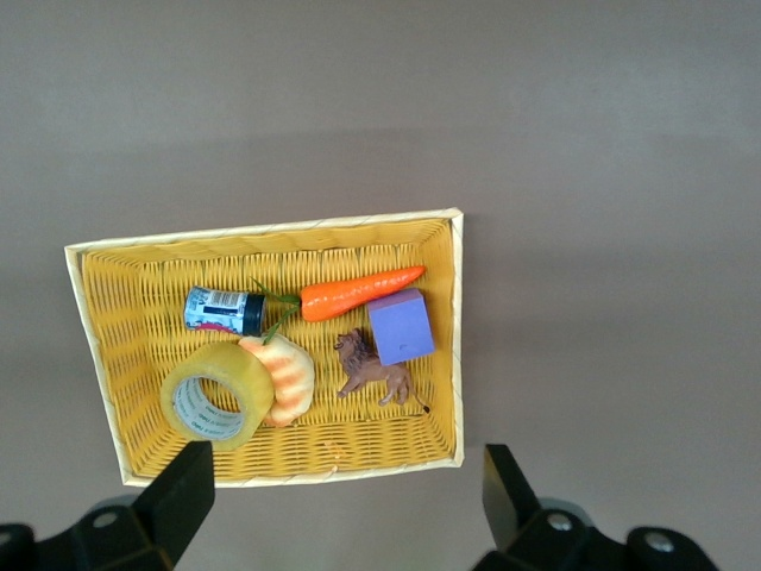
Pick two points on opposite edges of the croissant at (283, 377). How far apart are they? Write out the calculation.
Real size ≈ 9.7 cm
Edge pixels: (271, 339), (297, 417)
Size in the image = √((297 − 271)² + (417 − 339)²) = 82 px
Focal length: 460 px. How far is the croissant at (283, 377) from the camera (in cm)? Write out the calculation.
Distance = focal length × real size ÷ size in the image = 460 × 9.7 ÷ 82 = 54.4 cm
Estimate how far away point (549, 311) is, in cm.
55.2
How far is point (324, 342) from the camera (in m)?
0.544
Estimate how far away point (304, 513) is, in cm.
60.2
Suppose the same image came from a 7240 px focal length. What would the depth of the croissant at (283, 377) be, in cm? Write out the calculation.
Distance = focal length × real size ÷ size in the image = 7240 × 9.7 ÷ 82 = 856.4 cm
